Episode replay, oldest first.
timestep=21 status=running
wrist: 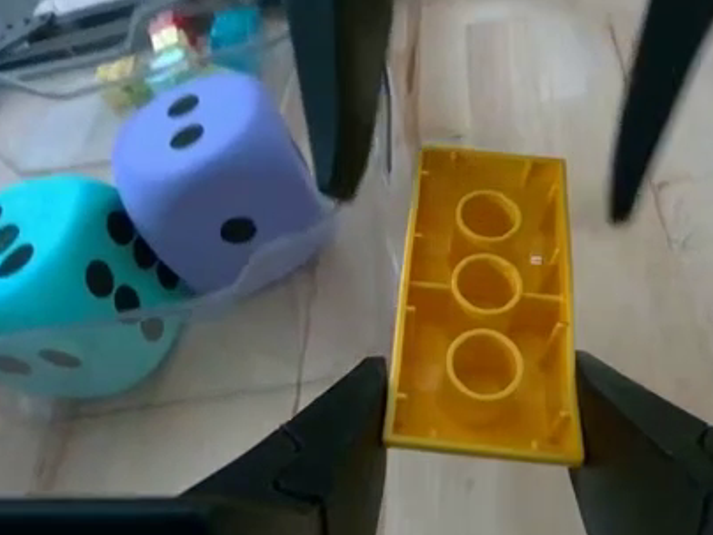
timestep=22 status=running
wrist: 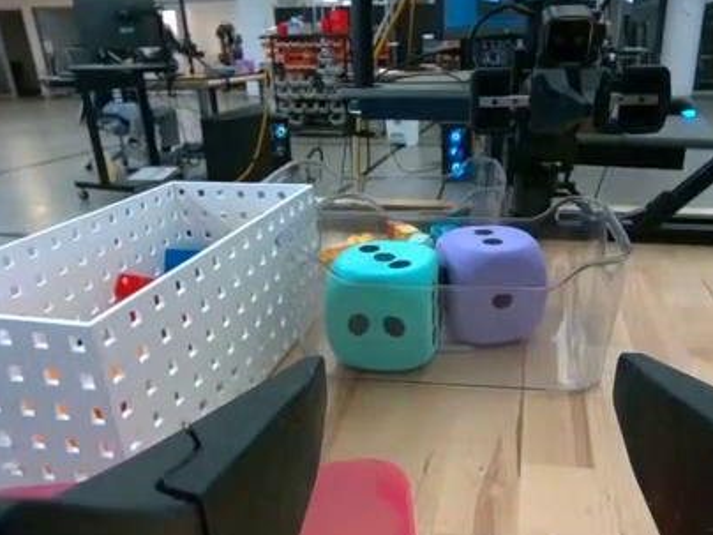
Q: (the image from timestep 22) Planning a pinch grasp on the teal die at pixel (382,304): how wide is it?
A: 8.4 centimeters
